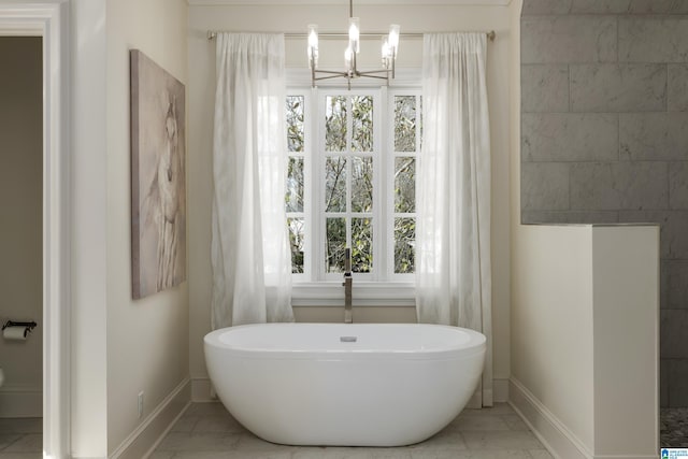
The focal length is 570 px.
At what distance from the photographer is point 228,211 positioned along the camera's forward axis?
3.96m

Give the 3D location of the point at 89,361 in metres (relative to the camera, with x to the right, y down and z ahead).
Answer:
(-1.17, 0.61, 2.60)

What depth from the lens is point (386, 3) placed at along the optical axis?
4012 millimetres

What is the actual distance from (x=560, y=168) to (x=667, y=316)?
1244 millimetres

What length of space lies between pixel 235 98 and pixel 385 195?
4.11ft

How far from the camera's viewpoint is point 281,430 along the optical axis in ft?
10.4

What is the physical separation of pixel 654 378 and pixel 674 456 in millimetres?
533

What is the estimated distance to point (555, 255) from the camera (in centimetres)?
321

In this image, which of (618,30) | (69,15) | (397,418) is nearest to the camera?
(69,15)

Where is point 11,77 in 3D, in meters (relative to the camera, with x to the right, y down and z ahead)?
(-2.20, -1.00, 3.75)

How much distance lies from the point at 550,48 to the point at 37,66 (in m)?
3.42

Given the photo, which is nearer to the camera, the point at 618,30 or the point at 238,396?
the point at 238,396

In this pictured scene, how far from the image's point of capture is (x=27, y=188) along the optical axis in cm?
374

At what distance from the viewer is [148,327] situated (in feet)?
10.6

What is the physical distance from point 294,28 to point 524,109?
1.69 metres

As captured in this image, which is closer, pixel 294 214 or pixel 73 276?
pixel 73 276

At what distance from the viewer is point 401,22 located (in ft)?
13.2

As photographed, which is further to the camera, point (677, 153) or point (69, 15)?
point (677, 153)

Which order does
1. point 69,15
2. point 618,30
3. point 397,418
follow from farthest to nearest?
point 618,30, point 397,418, point 69,15

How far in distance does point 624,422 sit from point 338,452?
1474mm

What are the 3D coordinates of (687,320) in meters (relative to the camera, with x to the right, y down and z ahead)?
(2.32, 0.62, 3.83)

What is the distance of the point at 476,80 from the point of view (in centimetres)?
394

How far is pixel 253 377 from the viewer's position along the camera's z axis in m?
3.07
